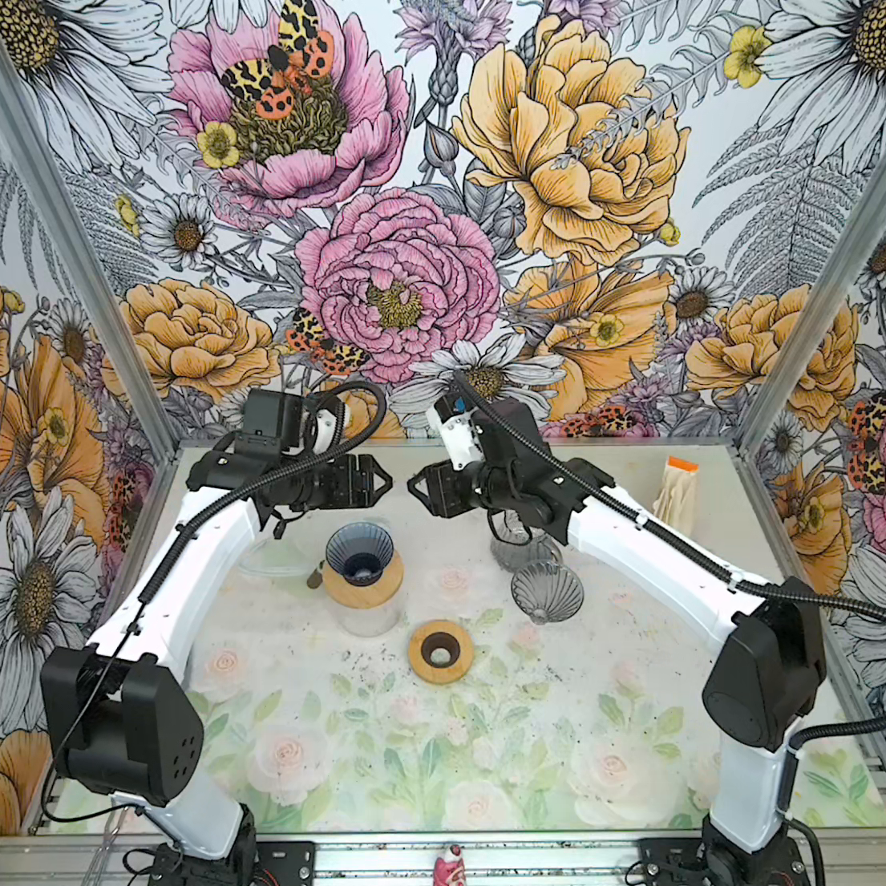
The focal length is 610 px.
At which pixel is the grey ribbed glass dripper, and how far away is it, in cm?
(548, 592), 97.6 cm
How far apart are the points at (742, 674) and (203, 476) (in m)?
0.504
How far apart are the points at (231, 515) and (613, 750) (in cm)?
62.8
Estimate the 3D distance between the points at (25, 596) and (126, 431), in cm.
38.5
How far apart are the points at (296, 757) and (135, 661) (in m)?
0.468
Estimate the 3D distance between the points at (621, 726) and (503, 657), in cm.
19.3
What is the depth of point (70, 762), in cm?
46.3
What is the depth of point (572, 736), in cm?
86.9
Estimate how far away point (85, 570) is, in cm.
99.5
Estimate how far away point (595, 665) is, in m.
0.937
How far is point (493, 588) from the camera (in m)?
1.031
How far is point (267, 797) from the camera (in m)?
0.813
